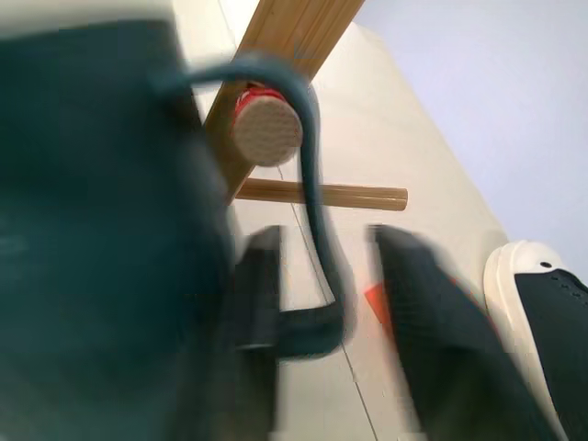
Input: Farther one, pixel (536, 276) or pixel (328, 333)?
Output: pixel (536, 276)
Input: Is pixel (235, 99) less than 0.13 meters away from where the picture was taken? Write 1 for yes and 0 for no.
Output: 1
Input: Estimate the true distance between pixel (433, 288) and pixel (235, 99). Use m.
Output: 0.067
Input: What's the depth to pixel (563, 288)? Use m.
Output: 0.361
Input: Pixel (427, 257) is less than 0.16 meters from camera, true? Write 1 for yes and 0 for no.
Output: 1
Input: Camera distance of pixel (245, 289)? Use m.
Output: 0.070
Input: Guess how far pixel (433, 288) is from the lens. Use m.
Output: 0.068
